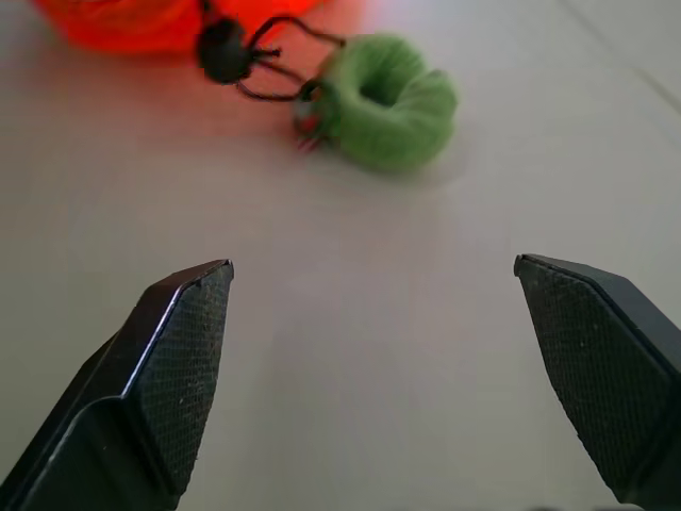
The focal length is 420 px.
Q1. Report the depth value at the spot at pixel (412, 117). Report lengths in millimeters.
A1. 168 millimeters.

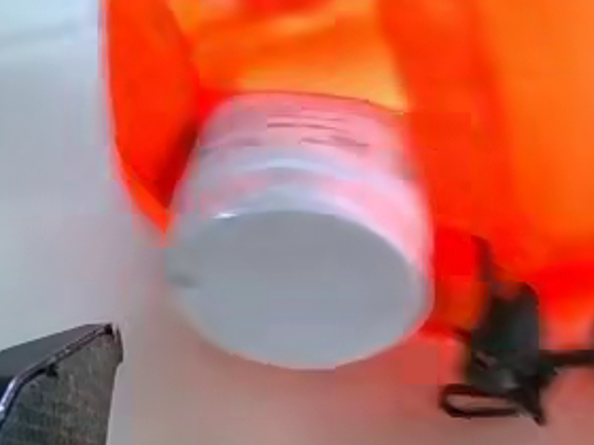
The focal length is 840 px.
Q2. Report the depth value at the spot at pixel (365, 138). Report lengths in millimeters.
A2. 151 millimeters.

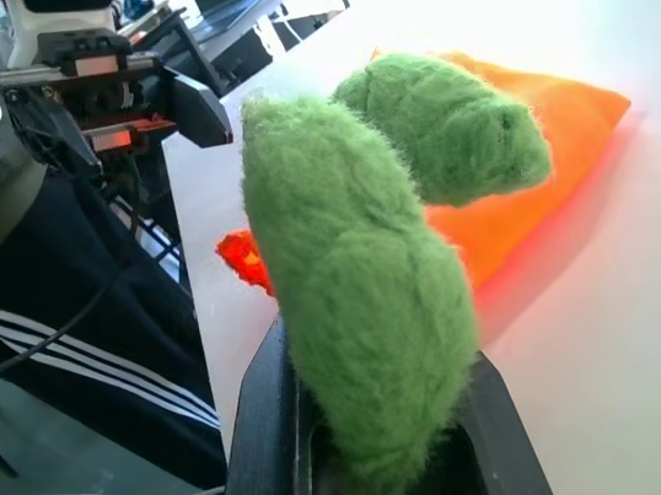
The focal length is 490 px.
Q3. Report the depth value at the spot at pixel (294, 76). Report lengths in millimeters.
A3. 581 millimeters.

